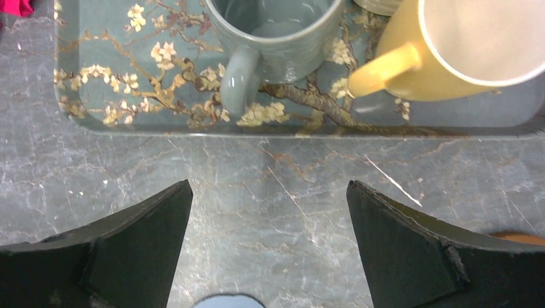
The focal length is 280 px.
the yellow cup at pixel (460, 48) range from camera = 15.9 centimetres
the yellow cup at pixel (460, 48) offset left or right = 11.1 centimetres to the right
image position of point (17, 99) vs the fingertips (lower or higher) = higher
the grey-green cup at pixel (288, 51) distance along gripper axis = 8.2 centimetres
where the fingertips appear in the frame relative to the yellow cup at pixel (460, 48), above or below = below
